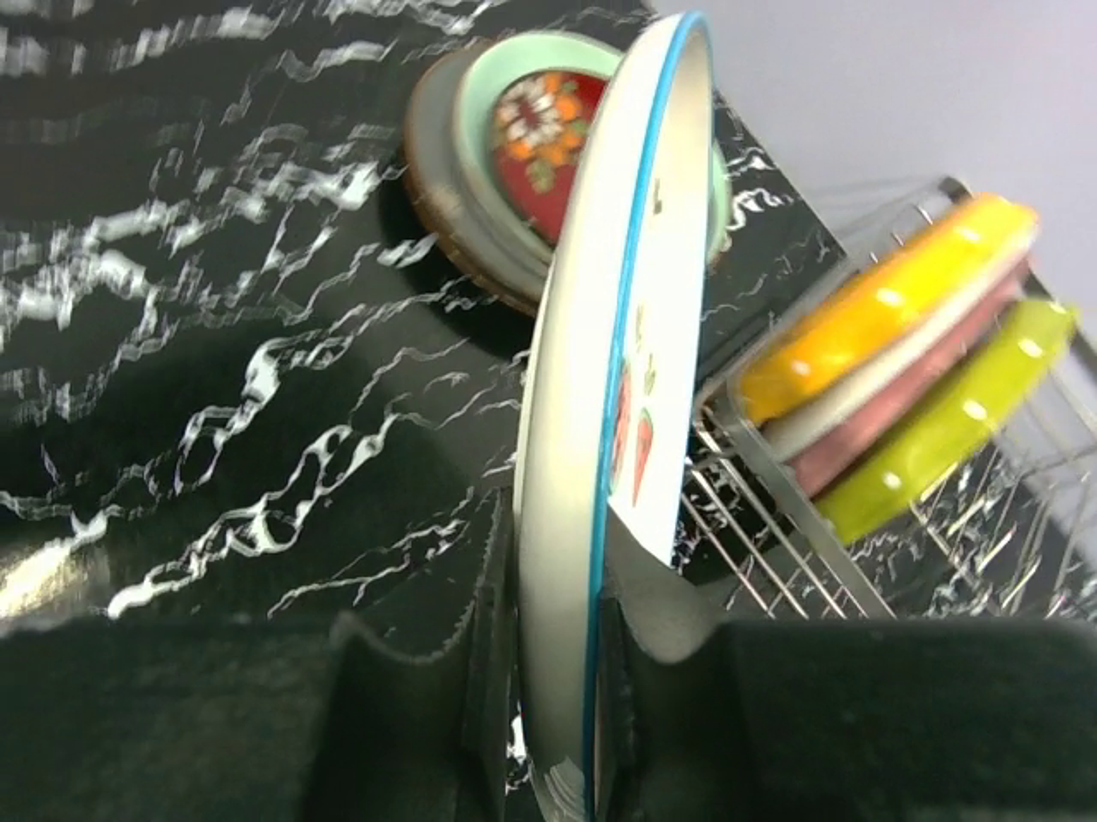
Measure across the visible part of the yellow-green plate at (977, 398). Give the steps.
Actual size ≈ 3.1 cm
Opposite edges: (928, 396), (978, 446)
Size in the image = √((978 - 928)² + (446 - 396)²) = 71 px
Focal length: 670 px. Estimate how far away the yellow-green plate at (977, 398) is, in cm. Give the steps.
Distance from the camera = focal length × actual size / size in the image = 670 × 3.1 / 71 = 29.3 cm
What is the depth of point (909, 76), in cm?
54.2
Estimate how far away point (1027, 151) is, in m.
0.52
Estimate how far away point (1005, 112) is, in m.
0.51
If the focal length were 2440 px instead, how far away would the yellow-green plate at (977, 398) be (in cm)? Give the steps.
Distance from the camera = focal length × actual size / size in the image = 2440 × 3.1 / 71 = 106.5 cm
